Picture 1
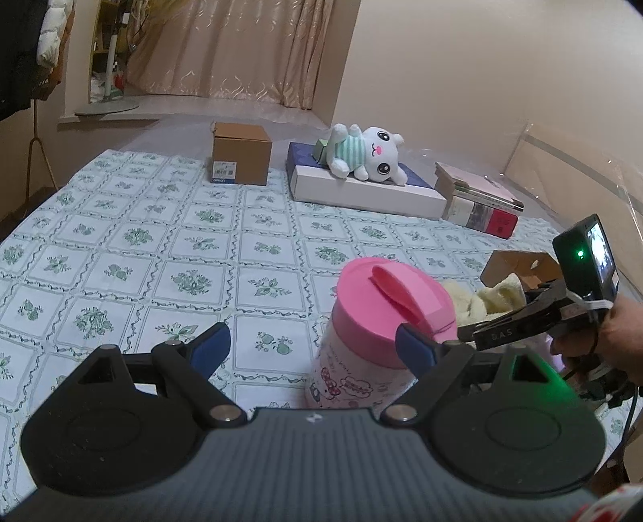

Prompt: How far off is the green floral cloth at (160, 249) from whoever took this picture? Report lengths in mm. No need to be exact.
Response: around 375 millimeters

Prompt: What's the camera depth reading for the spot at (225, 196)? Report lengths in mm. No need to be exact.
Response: around 546 millimeters

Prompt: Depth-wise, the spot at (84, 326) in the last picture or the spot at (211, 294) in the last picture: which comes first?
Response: the spot at (84, 326) in the last picture

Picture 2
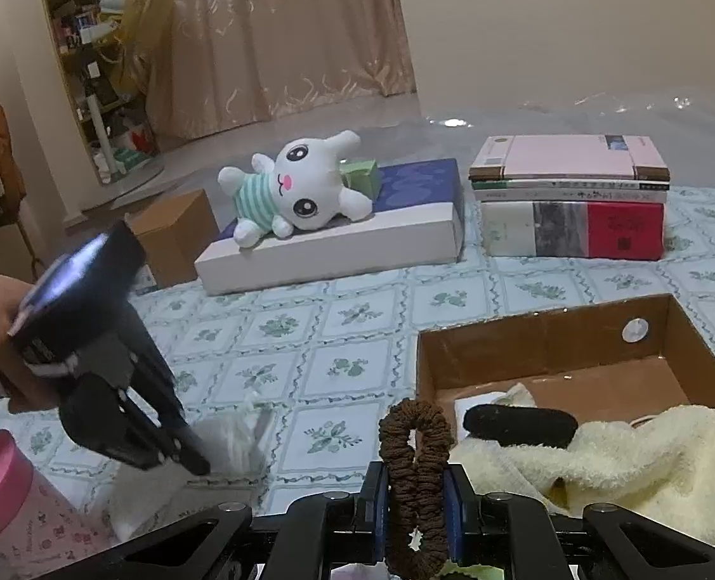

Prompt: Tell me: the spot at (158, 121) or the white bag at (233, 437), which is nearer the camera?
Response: the white bag at (233, 437)

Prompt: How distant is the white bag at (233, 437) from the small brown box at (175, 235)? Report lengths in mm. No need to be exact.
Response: around 415 millimeters

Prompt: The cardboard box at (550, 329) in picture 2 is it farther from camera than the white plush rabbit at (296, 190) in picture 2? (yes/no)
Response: no

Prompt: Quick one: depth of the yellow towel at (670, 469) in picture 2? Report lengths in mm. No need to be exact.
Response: around 187 millimeters

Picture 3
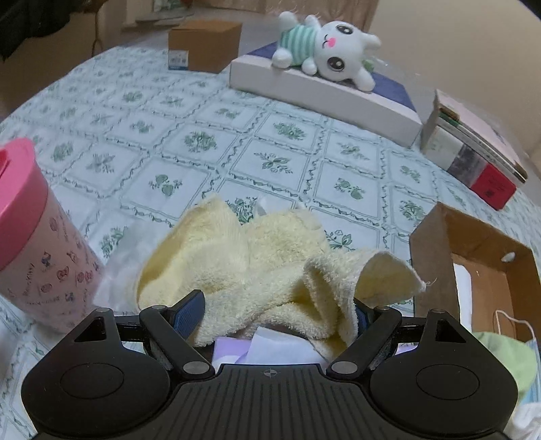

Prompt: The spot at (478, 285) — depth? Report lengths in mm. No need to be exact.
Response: around 237 millimeters

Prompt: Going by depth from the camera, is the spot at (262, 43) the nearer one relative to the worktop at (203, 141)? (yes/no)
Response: no

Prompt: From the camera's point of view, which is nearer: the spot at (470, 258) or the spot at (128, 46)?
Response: the spot at (470, 258)

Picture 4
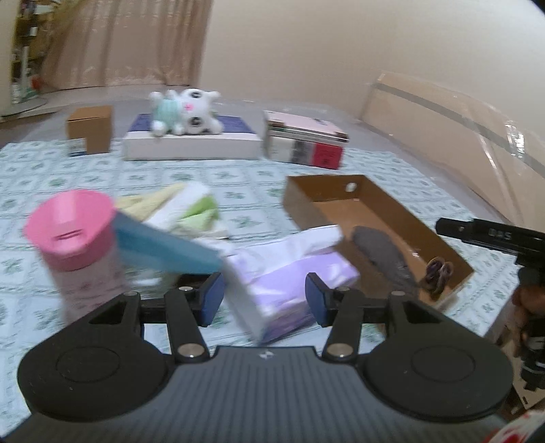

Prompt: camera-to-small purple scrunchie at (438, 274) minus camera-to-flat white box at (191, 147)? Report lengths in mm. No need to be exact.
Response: around -256 millimeters

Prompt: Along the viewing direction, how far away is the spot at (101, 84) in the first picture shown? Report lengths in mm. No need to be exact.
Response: around 1186 millimeters

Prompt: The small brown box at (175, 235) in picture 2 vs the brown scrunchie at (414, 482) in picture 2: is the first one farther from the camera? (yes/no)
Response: yes

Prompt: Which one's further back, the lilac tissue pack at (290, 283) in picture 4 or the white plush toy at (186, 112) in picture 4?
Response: the white plush toy

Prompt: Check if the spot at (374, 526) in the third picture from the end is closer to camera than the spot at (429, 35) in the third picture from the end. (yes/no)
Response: yes

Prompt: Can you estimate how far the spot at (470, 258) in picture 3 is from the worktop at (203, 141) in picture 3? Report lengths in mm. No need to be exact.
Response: around 384 millimeters

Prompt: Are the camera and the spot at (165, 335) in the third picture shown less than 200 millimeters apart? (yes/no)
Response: yes

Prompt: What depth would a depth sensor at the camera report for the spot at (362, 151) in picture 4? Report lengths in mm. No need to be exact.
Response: around 979 millimeters

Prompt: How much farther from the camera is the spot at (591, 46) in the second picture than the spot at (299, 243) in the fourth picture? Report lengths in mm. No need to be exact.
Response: 817 millimeters

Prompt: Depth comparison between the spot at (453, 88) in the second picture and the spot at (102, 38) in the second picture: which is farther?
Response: the spot at (102, 38) in the second picture

